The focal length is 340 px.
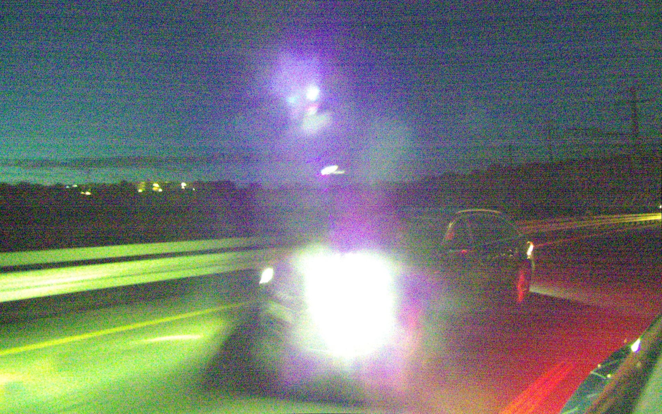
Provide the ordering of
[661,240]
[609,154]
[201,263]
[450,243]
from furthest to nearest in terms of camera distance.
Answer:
[609,154] → [201,263] → [661,240] → [450,243]

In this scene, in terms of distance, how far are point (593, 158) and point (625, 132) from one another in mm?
16286

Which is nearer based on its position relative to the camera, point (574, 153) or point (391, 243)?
point (391, 243)

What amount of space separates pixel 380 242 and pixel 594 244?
509 inches

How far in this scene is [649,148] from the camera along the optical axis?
7173 cm

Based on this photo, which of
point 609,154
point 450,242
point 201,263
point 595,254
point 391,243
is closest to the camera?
point 450,242

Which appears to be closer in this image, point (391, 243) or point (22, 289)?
point (391, 243)

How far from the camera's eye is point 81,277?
76.3 meters

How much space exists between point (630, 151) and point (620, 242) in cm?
7414

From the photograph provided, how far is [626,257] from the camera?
384 inches

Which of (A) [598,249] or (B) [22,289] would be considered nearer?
(A) [598,249]

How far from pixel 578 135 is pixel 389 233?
235 feet

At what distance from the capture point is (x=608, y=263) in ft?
28.2

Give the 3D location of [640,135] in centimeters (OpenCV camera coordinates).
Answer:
(6501, -1339, 7085)

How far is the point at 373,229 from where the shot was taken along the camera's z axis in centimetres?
508

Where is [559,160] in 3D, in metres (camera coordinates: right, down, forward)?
(43.02, -7.59, 63.30)

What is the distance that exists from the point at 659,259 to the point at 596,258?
165 centimetres

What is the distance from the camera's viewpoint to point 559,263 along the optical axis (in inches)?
344

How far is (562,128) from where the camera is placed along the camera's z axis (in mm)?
62526

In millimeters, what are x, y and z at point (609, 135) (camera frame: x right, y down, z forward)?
(53696, -12392, 64912)

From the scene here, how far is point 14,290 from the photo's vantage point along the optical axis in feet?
231

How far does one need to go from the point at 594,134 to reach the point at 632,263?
77.3m

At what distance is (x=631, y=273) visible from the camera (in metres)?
7.44
